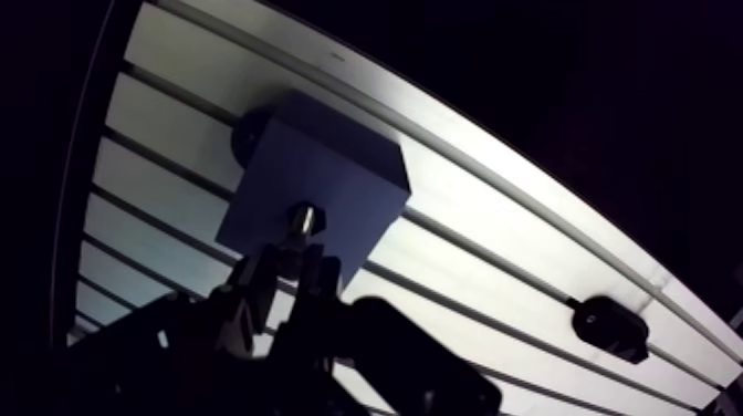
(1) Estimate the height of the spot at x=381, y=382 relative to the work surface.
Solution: about 6.8 inches
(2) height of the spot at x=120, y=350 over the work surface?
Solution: about 7.1 inches
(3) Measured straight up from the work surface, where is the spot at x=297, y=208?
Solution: about 2.9 inches
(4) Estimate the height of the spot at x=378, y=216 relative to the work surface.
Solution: about 2.8 inches
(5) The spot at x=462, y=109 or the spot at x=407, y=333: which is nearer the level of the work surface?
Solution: the spot at x=462, y=109
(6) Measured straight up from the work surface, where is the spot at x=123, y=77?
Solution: about 0.0 inches
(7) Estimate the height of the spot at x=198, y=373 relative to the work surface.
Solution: about 7.6 inches
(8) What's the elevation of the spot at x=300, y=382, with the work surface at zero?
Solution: about 7.6 inches
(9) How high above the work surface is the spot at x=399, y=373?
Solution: about 7.0 inches
